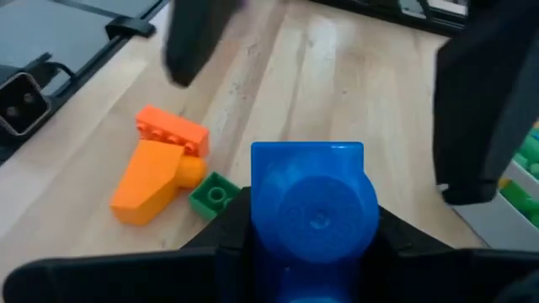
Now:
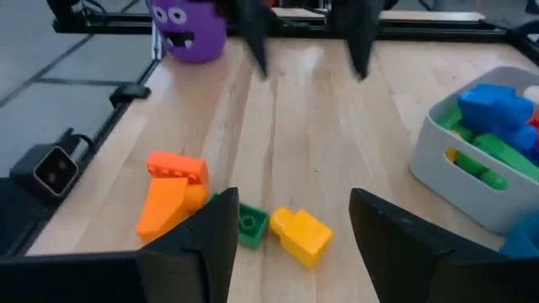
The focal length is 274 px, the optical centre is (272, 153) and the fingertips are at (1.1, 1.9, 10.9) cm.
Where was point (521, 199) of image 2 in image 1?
out of view
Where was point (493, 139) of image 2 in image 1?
out of view
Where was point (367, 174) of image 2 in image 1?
[391, 183]
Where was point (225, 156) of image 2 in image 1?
[231, 129]
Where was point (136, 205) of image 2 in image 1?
[115, 167]
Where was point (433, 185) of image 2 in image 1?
[463, 210]
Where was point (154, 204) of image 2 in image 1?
[138, 173]
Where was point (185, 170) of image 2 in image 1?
[183, 136]
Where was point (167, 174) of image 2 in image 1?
[159, 137]
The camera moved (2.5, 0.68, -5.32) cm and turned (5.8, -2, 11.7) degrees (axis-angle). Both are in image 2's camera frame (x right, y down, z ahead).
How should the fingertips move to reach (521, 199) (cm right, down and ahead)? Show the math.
Match in image 1: out of view, so can't triangulate
Depth by eye: about 23.1 cm
Right of the camera: about 21.3 cm
Down from the camera: about 3.9 cm
From the fingertips = (right, down, depth) - fingertips = (21.3, 3.9, 23.1) - (1.1, 1.9, 10.9) = (20.2, 2.0, 12.2) cm
Between the fingers? no
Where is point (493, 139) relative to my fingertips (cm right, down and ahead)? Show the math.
Match in image 1: out of view, so can't triangulate
Depth by eye: about 26.9 cm
Right of the camera: about 22.1 cm
Down from the camera: about -1.4 cm
From the fingertips = (right, down, depth) - fingertips = (22.1, -1.4, 26.9) - (1.1, 1.9, 10.9) = (21.0, -3.3, 16.0) cm
Between the fingers? no
